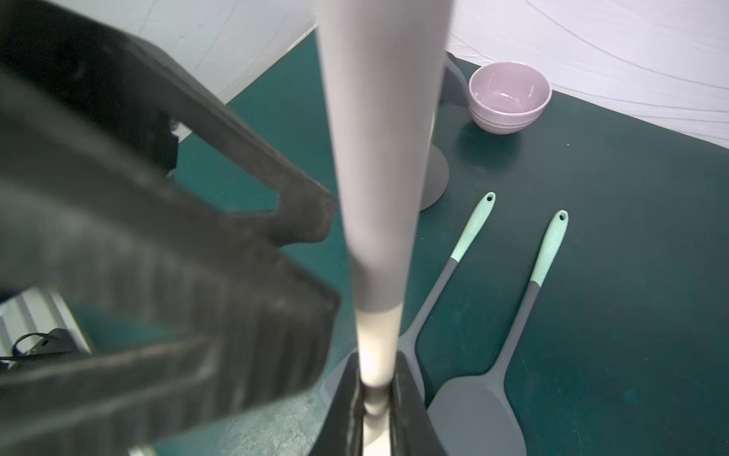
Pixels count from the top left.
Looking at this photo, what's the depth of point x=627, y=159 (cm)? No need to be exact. 39 cm
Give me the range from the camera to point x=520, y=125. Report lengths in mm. 378 mm
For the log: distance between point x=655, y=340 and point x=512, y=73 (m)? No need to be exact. 0.38 m
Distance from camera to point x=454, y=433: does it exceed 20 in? no
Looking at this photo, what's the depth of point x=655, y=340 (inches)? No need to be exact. 11 in
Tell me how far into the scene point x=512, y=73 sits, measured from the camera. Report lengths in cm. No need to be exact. 42 cm
